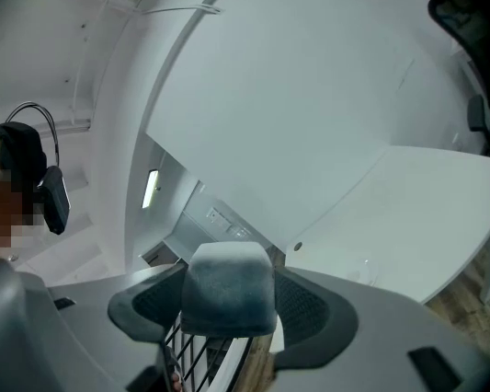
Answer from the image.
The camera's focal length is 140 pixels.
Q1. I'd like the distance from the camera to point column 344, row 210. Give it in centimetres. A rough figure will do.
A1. 64 cm

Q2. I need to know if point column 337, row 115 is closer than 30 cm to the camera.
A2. no

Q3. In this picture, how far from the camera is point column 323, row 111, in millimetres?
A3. 612 mm

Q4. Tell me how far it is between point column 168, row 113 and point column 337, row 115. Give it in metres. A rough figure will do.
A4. 1.10 m

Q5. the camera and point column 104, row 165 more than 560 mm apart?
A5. yes

